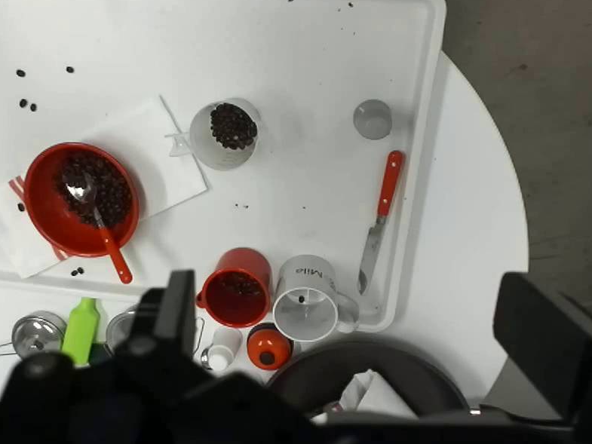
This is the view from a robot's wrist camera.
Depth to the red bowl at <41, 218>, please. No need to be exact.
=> Estimated at 74 centimetres.
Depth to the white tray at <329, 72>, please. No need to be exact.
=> Estimated at 70 centimetres.
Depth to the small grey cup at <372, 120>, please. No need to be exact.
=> Estimated at 69 centimetres.
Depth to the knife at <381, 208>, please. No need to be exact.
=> Estimated at 75 centimetres.
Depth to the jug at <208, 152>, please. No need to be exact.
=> Estimated at 73 centimetres.
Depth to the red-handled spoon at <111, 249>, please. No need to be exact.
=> Estimated at 74 centimetres.
